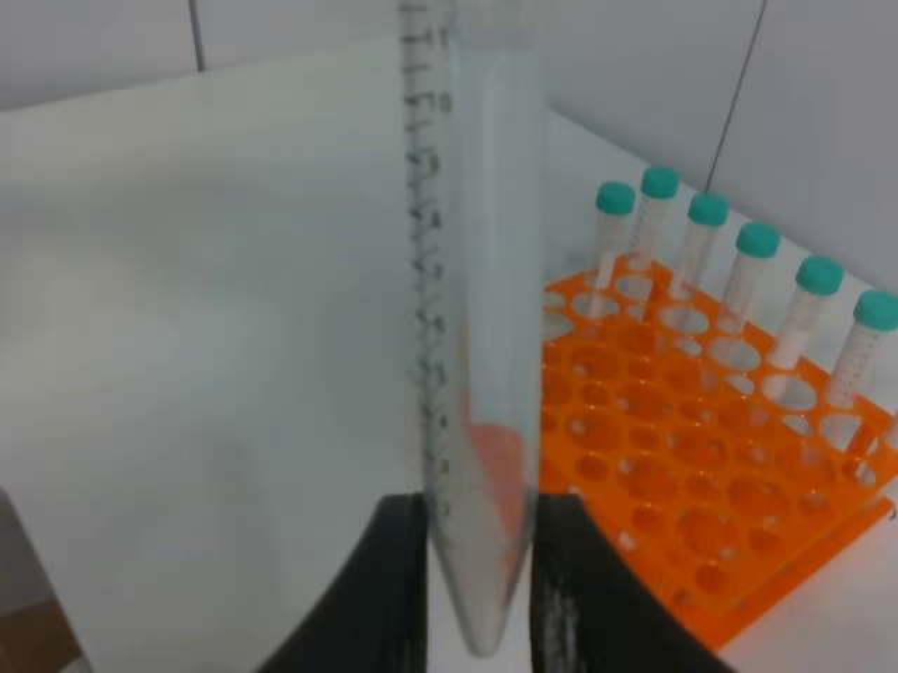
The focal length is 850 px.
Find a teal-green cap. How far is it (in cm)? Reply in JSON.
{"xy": [615, 199], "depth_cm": 46.4}
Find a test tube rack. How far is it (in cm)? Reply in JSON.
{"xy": [721, 490], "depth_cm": 38.3}
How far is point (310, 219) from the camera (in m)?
0.628
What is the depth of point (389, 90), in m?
0.814
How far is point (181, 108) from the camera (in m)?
0.747
